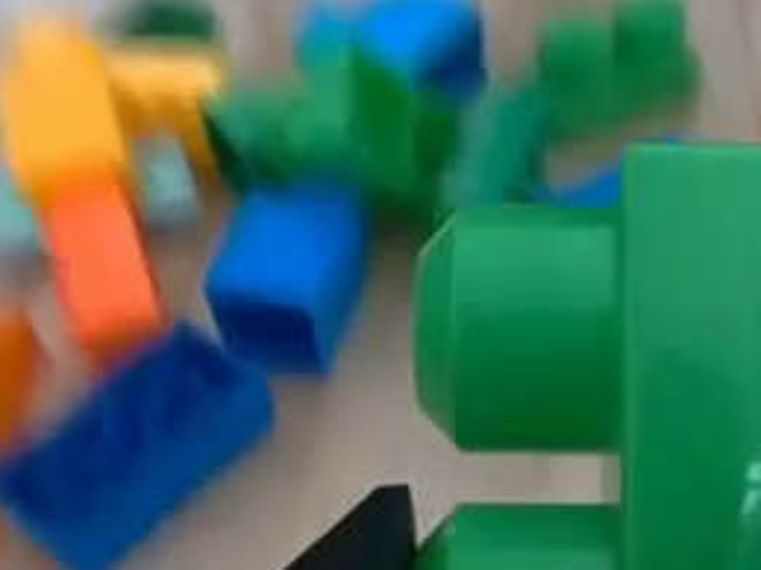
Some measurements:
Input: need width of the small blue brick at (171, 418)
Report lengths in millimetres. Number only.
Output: 34
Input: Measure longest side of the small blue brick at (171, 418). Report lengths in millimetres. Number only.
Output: 61
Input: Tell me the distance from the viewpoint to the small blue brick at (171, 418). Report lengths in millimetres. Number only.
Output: 231
